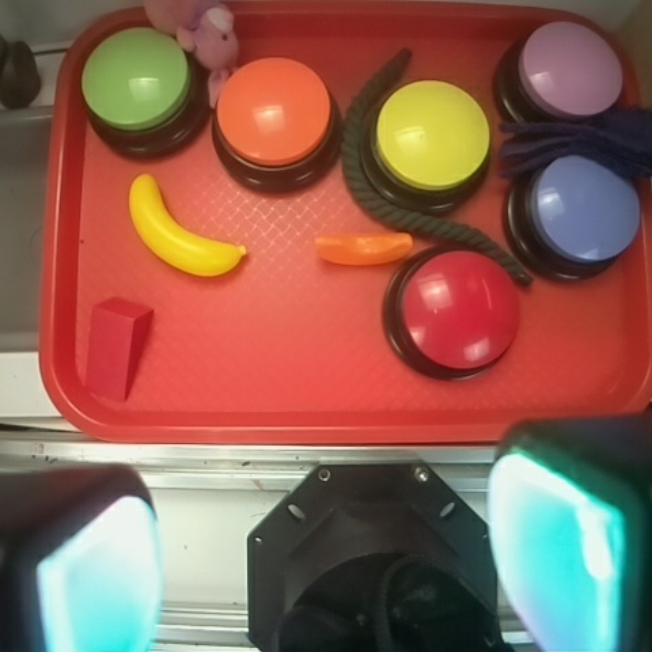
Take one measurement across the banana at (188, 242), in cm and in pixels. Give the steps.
Real size ≈ 7.9 cm
Opposite edges: (129, 197), (227, 272)
Size in pixels = √((227 − 129)² + (272 − 197)²) = 123 px
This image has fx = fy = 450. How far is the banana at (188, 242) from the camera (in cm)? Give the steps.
Depth = focal length × real size ÷ size in pixels = 450 × 7.9 ÷ 123 = 28.9 cm
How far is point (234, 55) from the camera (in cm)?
28.9
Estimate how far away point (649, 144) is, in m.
0.281
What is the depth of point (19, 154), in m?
0.308
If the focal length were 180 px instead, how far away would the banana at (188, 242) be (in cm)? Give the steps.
Depth = focal length × real size ÷ size in pixels = 180 × 7.9 ÷ 123 = 11.6 cm
